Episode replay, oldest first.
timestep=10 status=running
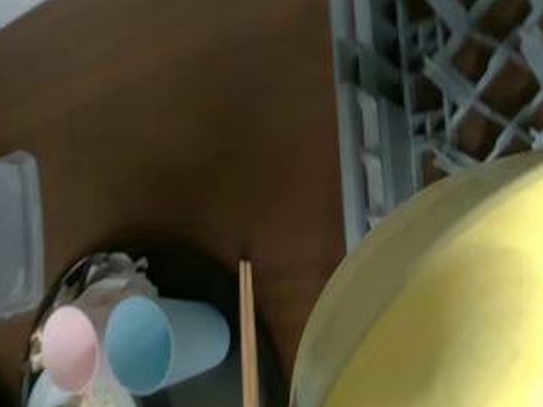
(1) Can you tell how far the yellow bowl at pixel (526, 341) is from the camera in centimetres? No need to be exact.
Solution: 13cm
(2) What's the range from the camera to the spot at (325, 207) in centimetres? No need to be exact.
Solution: 48cm
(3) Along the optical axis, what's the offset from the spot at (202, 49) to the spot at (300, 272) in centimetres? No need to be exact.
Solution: -10cm
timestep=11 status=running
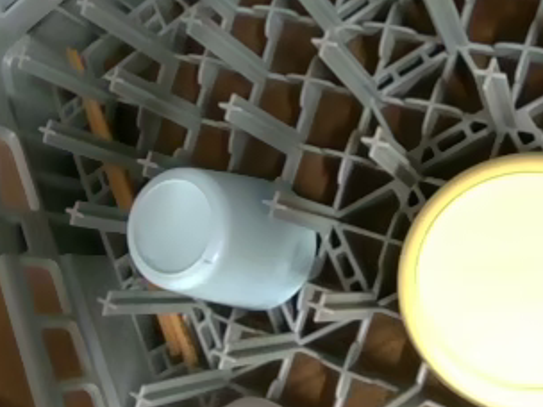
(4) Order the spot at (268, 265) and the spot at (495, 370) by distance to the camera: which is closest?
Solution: The spot at (495, 370)
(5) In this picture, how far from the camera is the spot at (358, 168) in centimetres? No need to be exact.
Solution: 34cm
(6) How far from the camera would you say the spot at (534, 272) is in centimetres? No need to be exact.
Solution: 22cm
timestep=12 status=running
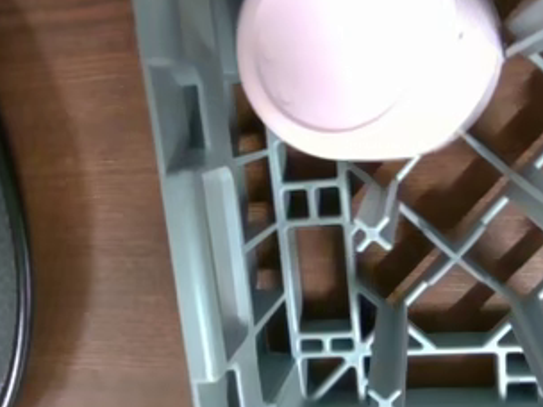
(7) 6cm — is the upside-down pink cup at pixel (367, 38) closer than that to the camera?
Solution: No
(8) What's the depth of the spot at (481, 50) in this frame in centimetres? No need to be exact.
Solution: 16cm
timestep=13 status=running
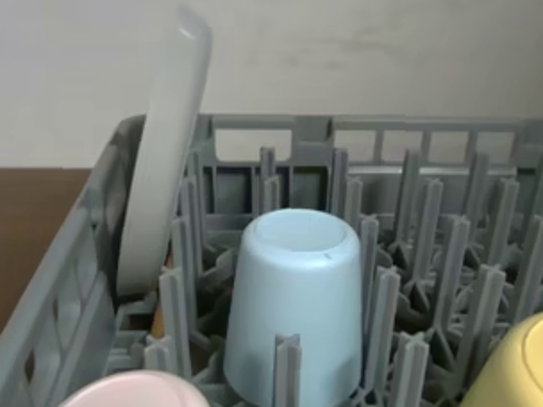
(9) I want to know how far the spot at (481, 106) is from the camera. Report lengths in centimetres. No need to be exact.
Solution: 62cm
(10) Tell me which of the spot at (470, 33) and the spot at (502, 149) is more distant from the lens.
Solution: The spot at (470, 33)
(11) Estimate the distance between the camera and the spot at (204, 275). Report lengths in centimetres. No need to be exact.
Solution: 41cm
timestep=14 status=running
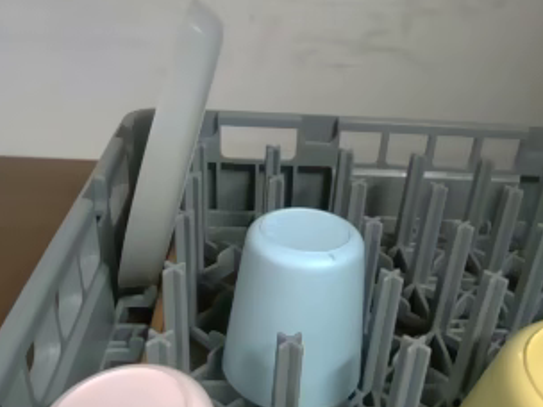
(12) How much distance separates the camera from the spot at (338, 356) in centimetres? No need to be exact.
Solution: 28cm
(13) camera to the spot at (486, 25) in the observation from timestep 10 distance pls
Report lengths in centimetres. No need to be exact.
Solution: 41cm
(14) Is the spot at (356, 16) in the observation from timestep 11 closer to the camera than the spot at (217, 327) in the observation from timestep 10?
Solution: Yes
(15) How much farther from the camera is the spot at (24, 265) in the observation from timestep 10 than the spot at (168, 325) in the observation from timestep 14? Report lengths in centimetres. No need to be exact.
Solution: 40cm
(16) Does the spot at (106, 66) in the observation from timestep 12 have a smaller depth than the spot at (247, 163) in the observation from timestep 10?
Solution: Yes
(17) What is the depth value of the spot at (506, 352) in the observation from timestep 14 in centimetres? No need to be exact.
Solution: 24cm
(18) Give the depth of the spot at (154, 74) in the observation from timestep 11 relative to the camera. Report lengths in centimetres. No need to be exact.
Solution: 42cm
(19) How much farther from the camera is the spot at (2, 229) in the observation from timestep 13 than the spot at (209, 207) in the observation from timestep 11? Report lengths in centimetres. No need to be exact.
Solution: 25cm
